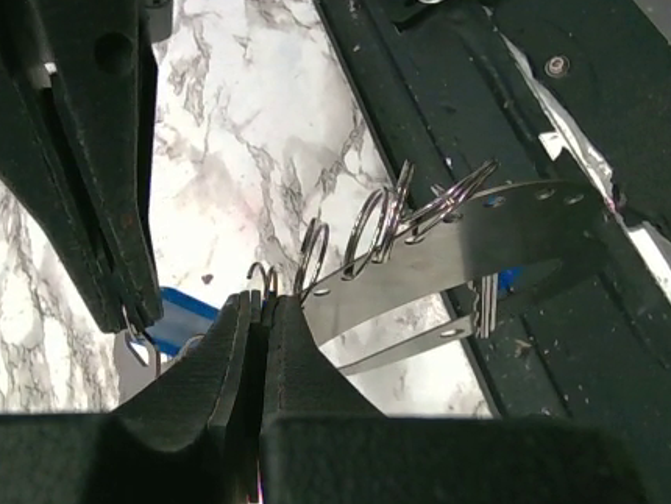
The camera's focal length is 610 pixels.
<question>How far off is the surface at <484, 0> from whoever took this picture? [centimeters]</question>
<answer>Estimated at 35.7 cm.</answer>
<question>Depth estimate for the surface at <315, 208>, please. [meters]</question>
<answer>It's roughly 0.378 m from the lens.</answer>
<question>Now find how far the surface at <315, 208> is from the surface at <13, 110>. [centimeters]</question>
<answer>Straight line: 27.0 cm.</answer>
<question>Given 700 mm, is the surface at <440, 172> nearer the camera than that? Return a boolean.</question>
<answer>true</answer>
